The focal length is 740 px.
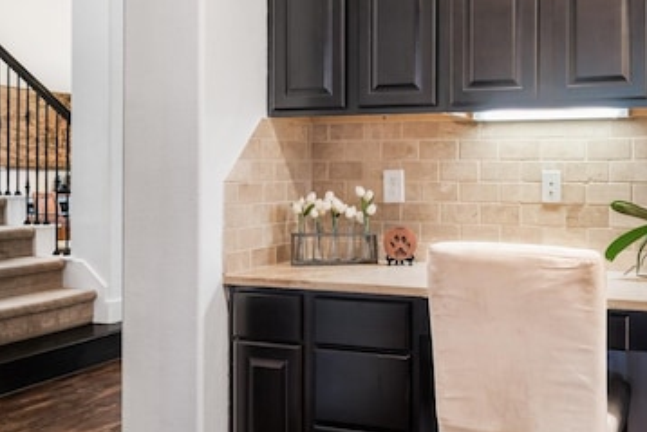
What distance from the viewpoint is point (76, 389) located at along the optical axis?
4.57m

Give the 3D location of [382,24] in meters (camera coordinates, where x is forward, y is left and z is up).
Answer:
(2.80, -0.22, 0.73)

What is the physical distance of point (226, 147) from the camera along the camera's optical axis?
284 centimetres

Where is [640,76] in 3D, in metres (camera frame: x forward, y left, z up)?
(2.35, -1.05, 0.46)

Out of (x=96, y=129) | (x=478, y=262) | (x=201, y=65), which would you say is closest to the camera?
(x=478, y=262)

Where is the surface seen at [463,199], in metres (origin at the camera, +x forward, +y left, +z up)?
(3.06, -0.58, 0.07)

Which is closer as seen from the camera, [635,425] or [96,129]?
[635,425]

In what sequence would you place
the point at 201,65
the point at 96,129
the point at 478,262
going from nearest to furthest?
1. the point at 478,262
2. the point at 201,65
3. the point at 96,129

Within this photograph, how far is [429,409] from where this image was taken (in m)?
2.58

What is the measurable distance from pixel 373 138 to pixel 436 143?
298 millimetres

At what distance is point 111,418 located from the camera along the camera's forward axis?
4.03 m

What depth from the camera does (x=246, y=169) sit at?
9.68 ft

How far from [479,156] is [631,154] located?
61cm

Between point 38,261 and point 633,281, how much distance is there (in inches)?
166

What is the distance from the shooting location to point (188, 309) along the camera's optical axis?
2.75 meters

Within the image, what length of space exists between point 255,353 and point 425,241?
85 cm

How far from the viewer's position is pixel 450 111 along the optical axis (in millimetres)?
2701

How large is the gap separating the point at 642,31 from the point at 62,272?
14.6 ft

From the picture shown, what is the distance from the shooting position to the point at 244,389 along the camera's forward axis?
2840mm

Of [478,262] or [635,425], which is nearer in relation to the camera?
[478,262]

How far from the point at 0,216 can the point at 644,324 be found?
4896 millimetres

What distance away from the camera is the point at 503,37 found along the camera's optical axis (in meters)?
2.58
